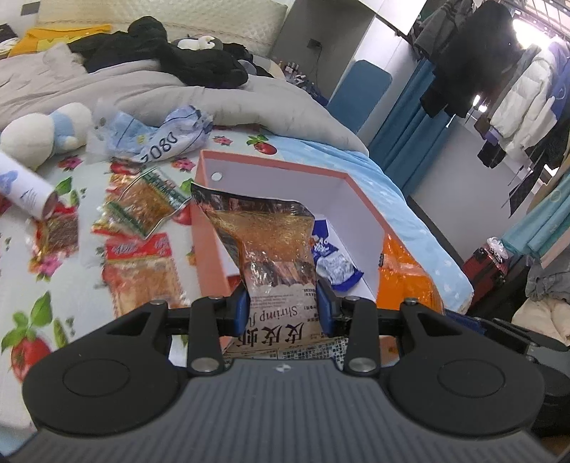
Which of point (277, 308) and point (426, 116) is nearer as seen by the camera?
point (277, 308)

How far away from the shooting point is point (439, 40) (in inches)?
41.69

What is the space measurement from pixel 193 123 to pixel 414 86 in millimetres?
2223

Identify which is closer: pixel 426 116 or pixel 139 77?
pixel 139 77

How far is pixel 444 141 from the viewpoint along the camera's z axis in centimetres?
192.7

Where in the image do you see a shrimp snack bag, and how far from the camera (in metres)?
(265, 246), 0.155 metres

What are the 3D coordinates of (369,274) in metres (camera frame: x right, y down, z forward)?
(0.158, 0.094, 0.479)

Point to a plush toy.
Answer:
(39, 132)

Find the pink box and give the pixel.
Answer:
(208, 228)

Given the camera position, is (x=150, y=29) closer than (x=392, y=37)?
Yes

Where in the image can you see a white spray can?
(25, 189)

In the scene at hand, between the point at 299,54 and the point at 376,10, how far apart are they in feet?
2.514

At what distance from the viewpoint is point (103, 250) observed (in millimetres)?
330

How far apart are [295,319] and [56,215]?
0.419 metres

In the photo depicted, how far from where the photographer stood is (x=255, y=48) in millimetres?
1703

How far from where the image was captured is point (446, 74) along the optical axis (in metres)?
1.011

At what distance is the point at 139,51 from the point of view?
648 mm

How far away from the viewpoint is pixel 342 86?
1765 mm

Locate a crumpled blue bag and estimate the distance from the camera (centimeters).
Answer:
(167, 139), 49.8 centimeters

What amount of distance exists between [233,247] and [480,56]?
1.501 m

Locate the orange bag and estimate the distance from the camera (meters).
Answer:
(406,274), 0.173 meters

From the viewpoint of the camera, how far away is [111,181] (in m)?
0.421

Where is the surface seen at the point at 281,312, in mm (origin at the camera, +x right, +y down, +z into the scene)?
(-2, 43, 127)
